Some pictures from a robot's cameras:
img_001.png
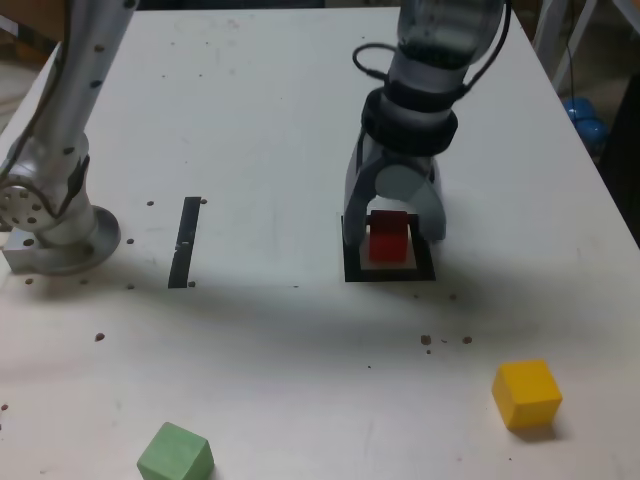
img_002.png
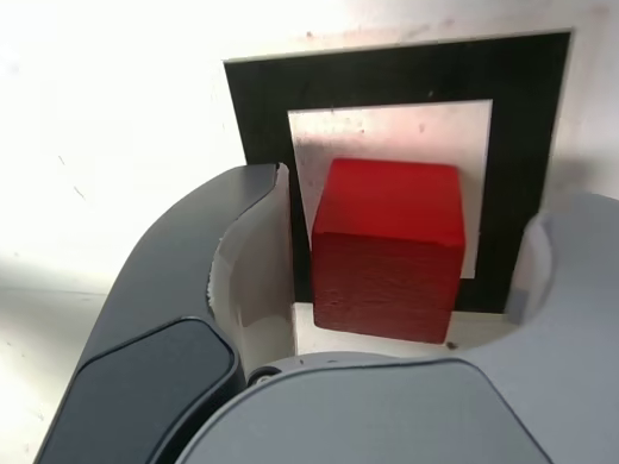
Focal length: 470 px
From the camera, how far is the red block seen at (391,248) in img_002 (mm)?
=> Approx. 126 mm
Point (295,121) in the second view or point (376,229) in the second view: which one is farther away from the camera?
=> Point (295,121) in the second view
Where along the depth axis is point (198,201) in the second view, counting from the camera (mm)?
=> Approx. 102 mm
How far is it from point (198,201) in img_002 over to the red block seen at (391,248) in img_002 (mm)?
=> Approx. 54 mm
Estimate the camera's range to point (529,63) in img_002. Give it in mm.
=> Approx. 128 mm
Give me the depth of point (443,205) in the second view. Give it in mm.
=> Approx. 134 mm
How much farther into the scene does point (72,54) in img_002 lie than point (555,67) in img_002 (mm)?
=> Approx. 23 mm
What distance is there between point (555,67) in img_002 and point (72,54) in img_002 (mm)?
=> Approx. 150 mm
